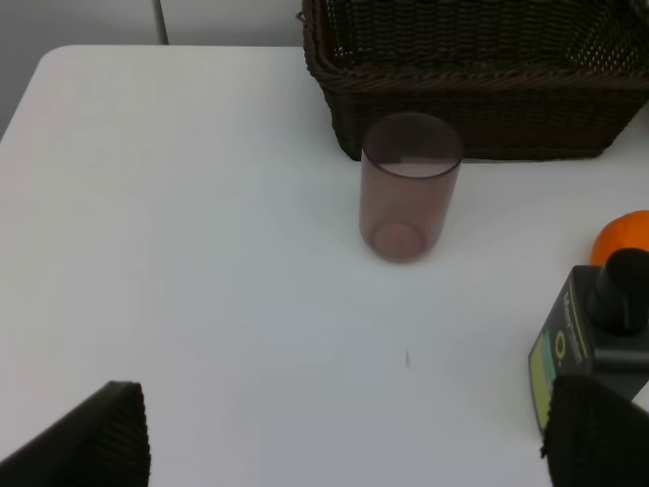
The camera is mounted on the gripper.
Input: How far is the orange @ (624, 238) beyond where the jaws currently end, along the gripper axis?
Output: 29.5 centimeters.
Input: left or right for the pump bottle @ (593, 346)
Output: Right.
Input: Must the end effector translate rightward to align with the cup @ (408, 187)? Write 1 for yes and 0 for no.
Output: 1
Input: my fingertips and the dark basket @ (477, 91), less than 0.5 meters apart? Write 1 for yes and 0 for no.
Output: 1
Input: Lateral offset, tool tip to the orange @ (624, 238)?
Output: Right 20.3 centimeters.
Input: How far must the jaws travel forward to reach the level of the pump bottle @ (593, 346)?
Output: 15.8 centimeters.
